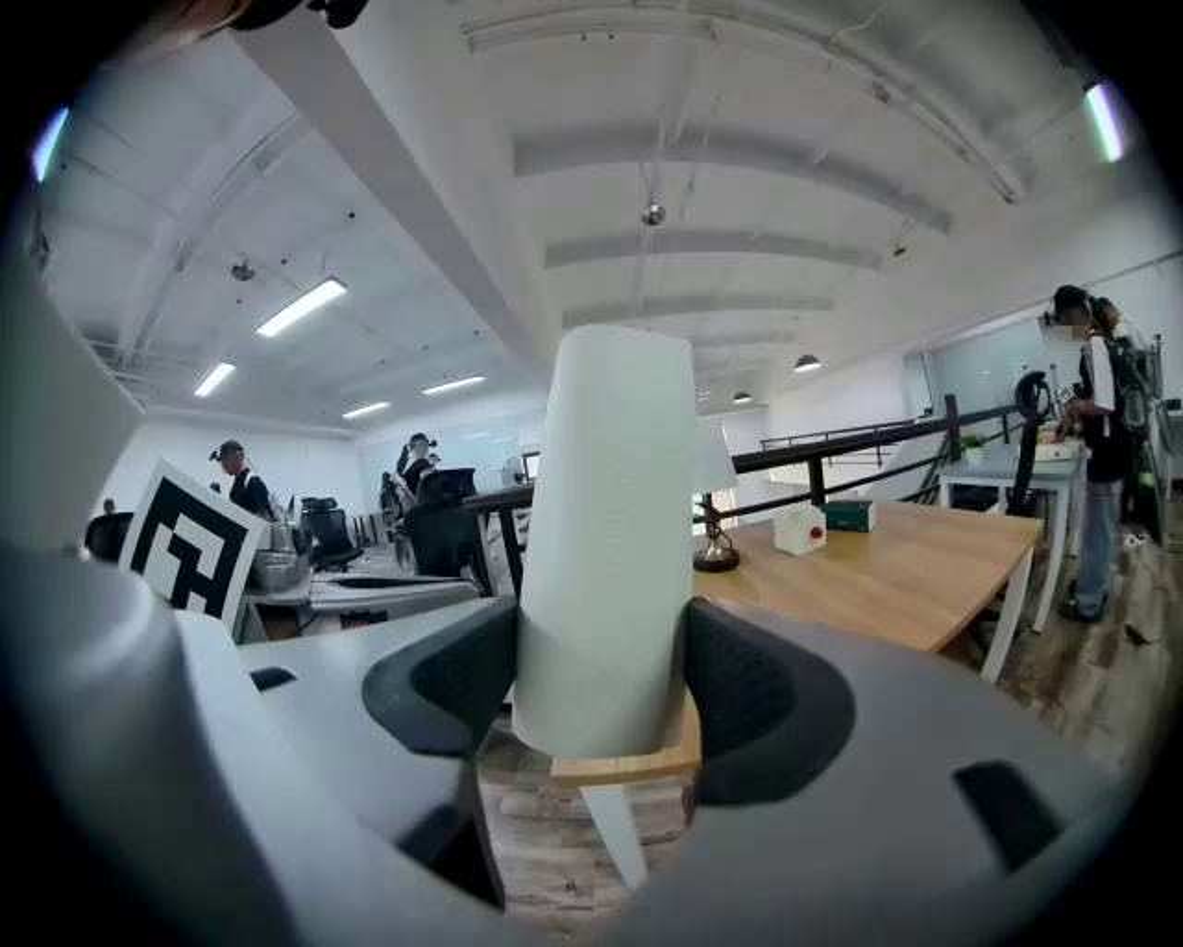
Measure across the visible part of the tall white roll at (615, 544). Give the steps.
Actual size ≈ 5.5 cm
Edges: (529, 536), (691, 552)
Size in pixels = sqrt((691 - 529)^2 + (552 - 536)^2) = 163 px
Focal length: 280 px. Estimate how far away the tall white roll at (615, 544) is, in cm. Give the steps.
Distance = focal length * actual size / size in pixels = 280 * 5.5 / 163 = 9.4 cm
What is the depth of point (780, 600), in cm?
46.7
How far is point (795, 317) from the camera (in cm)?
443.1
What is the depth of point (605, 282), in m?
3.708
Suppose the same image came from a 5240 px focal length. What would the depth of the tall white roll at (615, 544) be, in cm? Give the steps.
Distance = focal length * actual size / size in pixels = 5240 * 5.5 / 163 = 176.8 cm
